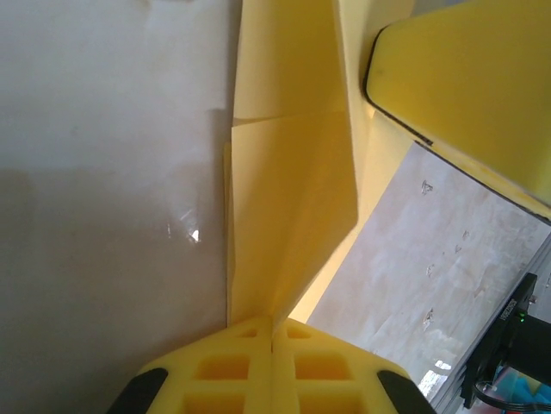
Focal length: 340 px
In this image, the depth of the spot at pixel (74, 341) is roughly 6.2 centimeters.
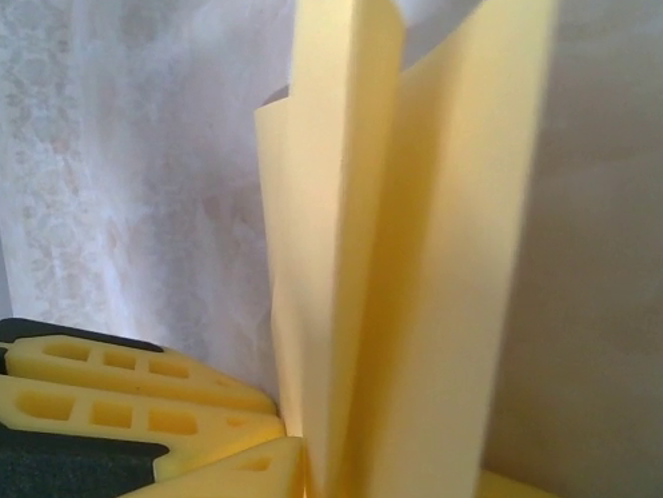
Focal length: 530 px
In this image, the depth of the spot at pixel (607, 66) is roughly 6.0 centimeters.
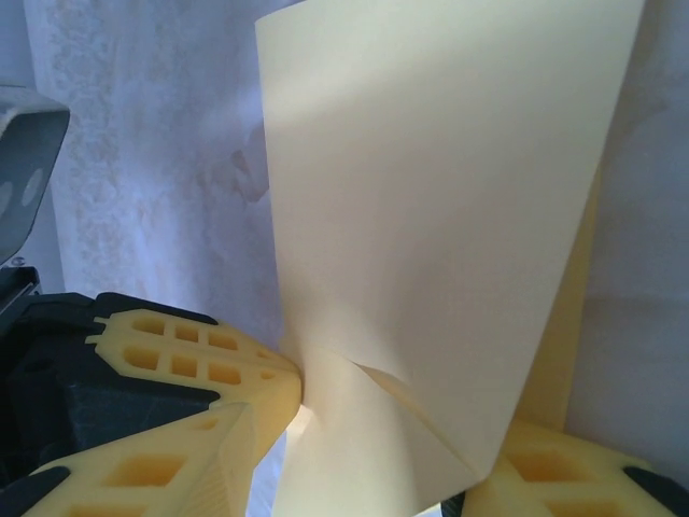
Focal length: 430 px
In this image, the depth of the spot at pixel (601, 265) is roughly 7.2 centimeters.
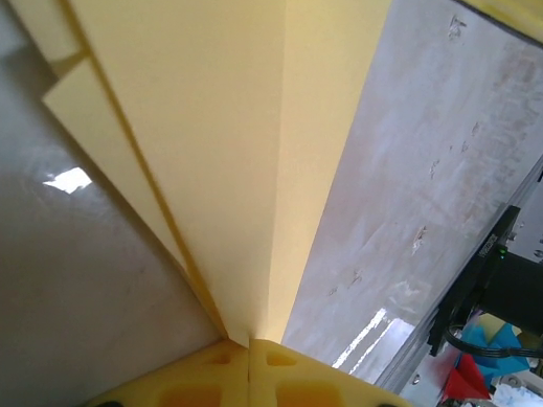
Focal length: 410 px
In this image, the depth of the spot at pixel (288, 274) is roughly 9.9 centimeters.
